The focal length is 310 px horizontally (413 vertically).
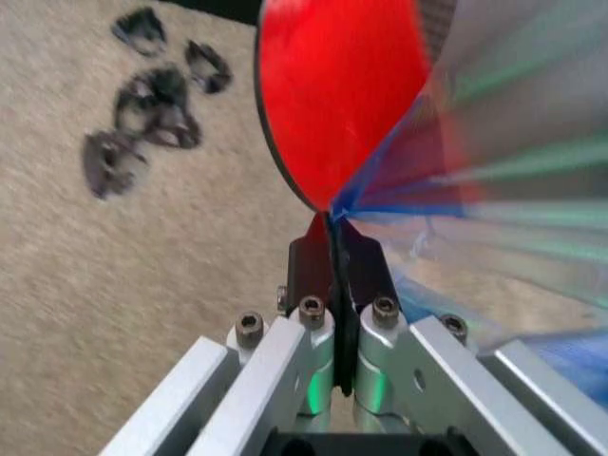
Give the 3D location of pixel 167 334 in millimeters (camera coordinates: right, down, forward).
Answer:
(-143, 81, 324)

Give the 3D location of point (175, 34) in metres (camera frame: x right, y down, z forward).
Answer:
(-0.174, -0.201, 0.416)

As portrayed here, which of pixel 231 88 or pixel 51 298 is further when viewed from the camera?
pixel 231 88

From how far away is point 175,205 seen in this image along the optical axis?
358 millimetres

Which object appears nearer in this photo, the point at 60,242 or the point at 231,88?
the point at 60,242

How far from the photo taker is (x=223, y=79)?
42.7 centimetres

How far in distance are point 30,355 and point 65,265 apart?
66 millimetres

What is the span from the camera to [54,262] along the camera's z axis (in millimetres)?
303

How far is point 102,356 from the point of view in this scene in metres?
0.302

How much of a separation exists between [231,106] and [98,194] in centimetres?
18.1

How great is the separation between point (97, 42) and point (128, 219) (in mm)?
179

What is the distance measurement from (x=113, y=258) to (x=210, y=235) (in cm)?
10.1

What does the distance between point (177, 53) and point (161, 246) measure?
0.665 ft

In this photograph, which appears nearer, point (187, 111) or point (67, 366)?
point (67, 366)

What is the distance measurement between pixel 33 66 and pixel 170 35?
154 mm

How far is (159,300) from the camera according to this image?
0.329m

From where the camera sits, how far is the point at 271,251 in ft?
1.269

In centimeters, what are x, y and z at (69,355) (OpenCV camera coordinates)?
(-22.4, 8.9, 29.3)

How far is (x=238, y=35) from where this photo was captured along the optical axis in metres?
0.455

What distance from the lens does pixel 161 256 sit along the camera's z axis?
34.0cm

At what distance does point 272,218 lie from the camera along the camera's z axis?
398mm
